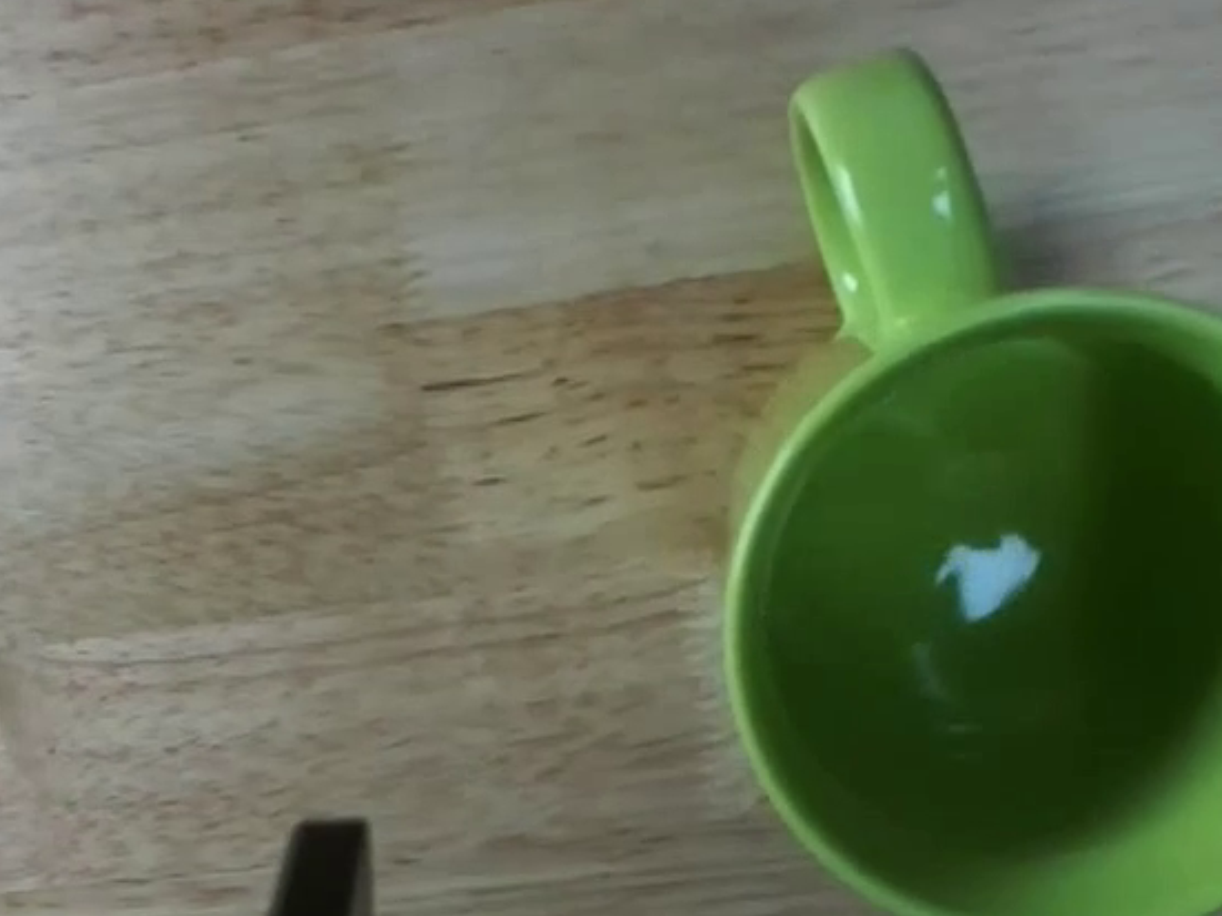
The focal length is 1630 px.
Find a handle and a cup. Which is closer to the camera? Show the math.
Handle: pixel (899, 196), depth ≈ 20.9 cm
Cup: pixel (1039, 639), depth ≈ 29.4 cm
Compare the depths: 20.9 < 29.4
Answer: handle
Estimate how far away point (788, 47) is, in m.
0.28
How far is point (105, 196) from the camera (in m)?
0.30
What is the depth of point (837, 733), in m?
0.29
